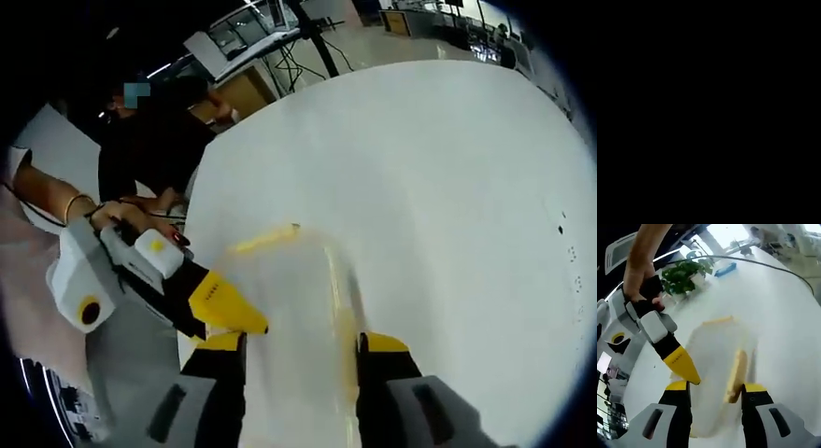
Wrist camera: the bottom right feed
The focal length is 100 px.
Estimate how far from the lens the white table @ x=781, y=317 is.
A. 9.6 centimeters
B. 5.6 centimeters
C. 3.3 centimeters
D. 16.2 centimeters
-> D
Estimate how far from the lens point x=792, y=379 is.
A. 4.6 centimeters
B. 9.4 centimeters
C. 2.2 centimeters
D. 1.1 centimeters
-> B
Estimate how far from the lens the green potted plant @ x=684, y=275 is.
A. 247.5 centimeters
B. 145.9 centimeters
C. 86.0 centimeters
D. 50.7 centimeters
-> D
Estimate how far from the lens point x=756, y=318 is.
A. 20.3 centimeters
B. 9.3 centimeters
C. 97.0 centimeters
D. 44.4 centimeters
-> A
Estimate how far from the lens the yellow latch @ x=718, y=321 is.
A. 28.7 centimeters
B. 17.0 centimeters
-> A
Estimate how far from the lens point x=725, y=405 is.
A. 28.1 centimeters
B. 6.5 centimeters
C. 13.5 centimeters
-> C
